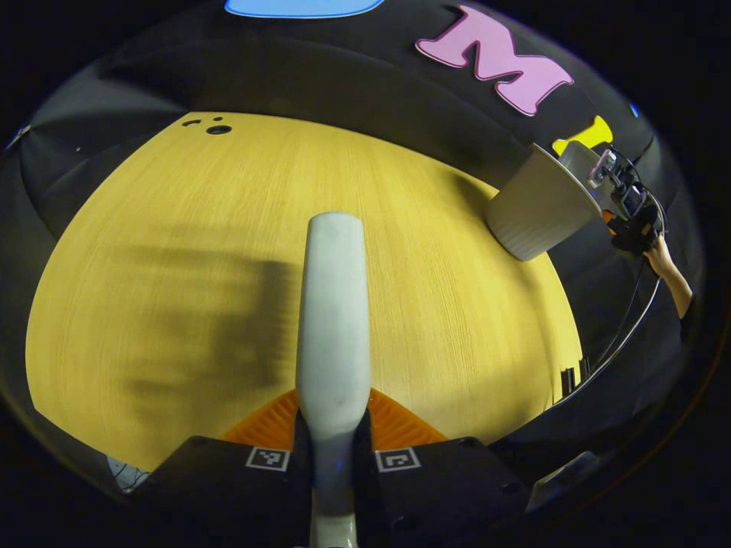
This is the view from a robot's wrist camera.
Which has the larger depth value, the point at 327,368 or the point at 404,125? the point at 404,125
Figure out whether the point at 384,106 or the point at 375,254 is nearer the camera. the point at 375,254
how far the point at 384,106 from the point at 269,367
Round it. 61 cm
